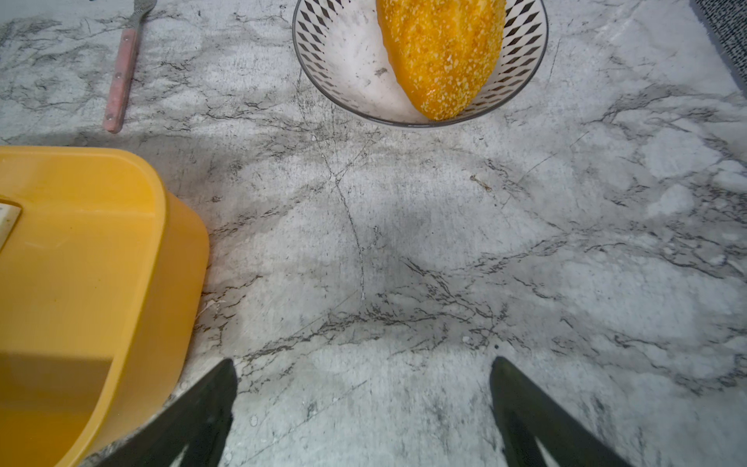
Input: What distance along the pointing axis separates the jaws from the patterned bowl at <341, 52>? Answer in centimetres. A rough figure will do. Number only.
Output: 23
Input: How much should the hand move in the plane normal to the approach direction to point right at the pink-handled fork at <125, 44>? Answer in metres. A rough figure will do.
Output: 0.25 to the left; 0.13 up
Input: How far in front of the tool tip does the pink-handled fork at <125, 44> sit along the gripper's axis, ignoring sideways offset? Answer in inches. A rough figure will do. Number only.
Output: 10
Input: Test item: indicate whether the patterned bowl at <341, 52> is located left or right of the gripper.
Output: left
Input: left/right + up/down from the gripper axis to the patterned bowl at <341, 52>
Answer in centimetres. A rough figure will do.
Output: 2 to the left; 12 up
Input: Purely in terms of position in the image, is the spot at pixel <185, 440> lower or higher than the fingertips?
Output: lower
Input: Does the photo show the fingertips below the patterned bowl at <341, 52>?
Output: yes
